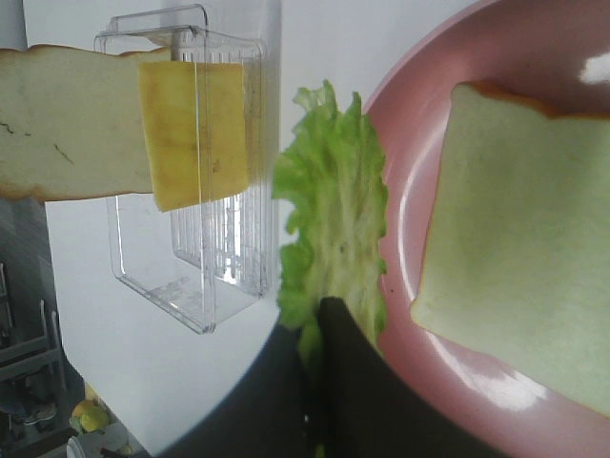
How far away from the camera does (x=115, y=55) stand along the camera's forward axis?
0.328m

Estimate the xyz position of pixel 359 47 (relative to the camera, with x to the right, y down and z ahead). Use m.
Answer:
(0.027, -0.083, 0.242)

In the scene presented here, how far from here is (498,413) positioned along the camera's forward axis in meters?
0.207

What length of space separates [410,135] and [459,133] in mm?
34

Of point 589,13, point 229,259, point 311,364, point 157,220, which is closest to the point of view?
point 311,364

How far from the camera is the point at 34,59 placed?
0.977 ft

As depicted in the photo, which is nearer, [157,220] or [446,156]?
[446,156]

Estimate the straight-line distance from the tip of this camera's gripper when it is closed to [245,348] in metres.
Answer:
0.253

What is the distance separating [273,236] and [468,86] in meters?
0.172

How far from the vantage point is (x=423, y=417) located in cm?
6.9

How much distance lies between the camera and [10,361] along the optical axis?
3.272m

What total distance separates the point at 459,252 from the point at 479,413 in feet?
0.264

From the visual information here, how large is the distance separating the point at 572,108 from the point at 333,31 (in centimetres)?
12.9

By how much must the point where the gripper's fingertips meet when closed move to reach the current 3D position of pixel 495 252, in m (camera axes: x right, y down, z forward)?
(0.067, -0.017, 0.048)

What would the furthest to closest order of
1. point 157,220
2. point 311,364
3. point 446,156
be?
point 157,220 > point 446,156 > point 311,364

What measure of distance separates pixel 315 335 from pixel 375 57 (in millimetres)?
174

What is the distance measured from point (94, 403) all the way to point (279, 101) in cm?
131.0

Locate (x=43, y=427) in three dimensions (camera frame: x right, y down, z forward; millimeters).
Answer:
(-2021, 1664, 3713)

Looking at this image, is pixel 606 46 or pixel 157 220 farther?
pixel 157 220

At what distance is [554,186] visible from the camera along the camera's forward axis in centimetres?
15.1

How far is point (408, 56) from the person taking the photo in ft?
0.618

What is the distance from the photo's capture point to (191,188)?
270mm

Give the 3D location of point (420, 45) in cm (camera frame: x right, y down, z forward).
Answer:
(4.4, -6.4, 18.3)

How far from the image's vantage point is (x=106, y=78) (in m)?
0.326

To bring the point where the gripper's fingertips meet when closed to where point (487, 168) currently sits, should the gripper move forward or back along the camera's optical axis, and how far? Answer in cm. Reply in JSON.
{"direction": "forward", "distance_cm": 4.6}

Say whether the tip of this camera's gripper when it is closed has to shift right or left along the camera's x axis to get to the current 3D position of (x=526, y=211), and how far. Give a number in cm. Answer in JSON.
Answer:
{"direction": "right", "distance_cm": 7.2}
